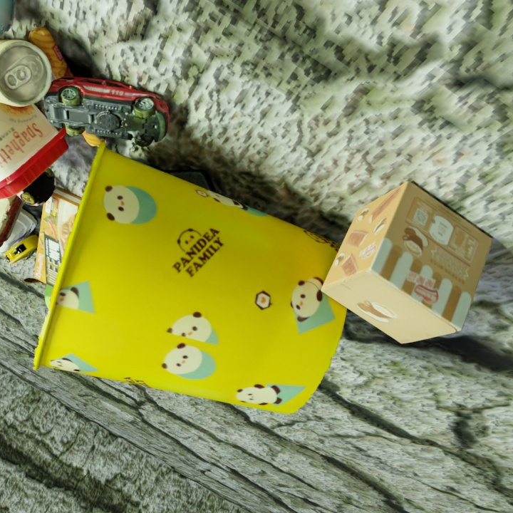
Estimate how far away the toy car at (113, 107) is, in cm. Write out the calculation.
Edges: (43, 99), (169, 120)
Real span ≈ 12.2 cm
Apparent span = √((169 - 43)² + (120 - 99)²) = 128 px
Focal length ≈ 650 px
Distance = focal length · real span / apparent span = 650 · 12.2 / 128 = 62.0 cm
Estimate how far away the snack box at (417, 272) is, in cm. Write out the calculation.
Edges: (349, 226), (470, 306)
Real span ≈ 12.5 cm
Apparent span = √((470 - 349)² + (306 - 226)²) = 145 px
Distance = focal length · real span / apparent span = 650 · 12.5 / 145 = 56.0 cm
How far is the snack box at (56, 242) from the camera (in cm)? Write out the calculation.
Edges: (65, 191), (39, 281)
Real span ≈ 13.3 cm
Apparent span = √((65 - 39)² + (281 - 191)²) = 94 px
Distance = focal length · real span / apparent span = 650 · 13.3 / 94 = 92.0 cm
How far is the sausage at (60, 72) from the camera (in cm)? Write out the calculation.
Edges: (35, 28), (100, 145)
Real span ≈ 13.5 cm
Apparent span = √((100 - 35)² + (145 - 28)²) = 134 px
Distance = focal length · real span / apparent span = 650 · 13.5 / 134 = 65.5 cm
